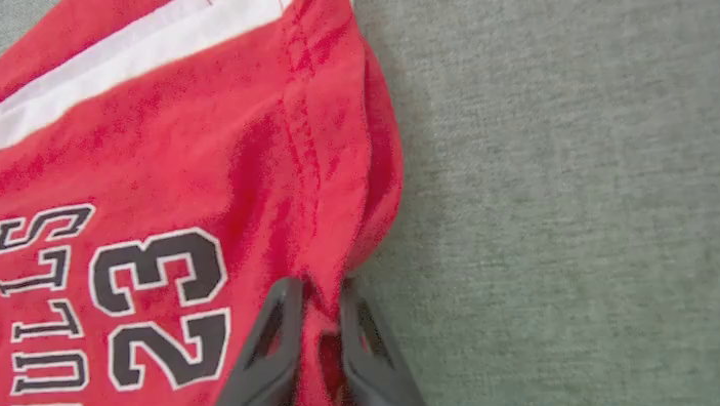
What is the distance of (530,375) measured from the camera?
10.5 centimetres

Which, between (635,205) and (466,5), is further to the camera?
(466,5)

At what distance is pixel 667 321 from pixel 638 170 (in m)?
0.031

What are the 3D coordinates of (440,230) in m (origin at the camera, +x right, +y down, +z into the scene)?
(0.018, 0.006, 0.116)

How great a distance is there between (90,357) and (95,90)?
0.074m

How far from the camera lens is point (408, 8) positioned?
0.434ft

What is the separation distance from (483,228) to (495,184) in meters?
0.010

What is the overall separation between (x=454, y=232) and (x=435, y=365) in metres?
0.030

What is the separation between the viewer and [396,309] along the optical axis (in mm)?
115

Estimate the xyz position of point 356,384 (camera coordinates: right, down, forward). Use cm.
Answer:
(-0.1, 2.6, 7.2)

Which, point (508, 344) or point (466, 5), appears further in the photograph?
point (466, 5)

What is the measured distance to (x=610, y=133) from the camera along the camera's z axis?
111 millimetres

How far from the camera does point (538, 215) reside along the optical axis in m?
0.111

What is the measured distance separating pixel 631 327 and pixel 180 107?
116 mm

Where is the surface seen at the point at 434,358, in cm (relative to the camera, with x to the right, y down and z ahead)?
(1.6, 3.4, 11.1)

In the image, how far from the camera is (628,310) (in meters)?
0.102

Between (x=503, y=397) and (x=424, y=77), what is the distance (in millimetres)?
75

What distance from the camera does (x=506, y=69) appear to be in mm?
121

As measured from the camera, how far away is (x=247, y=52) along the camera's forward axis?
0.428 ft

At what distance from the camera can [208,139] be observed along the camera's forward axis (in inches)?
4.76
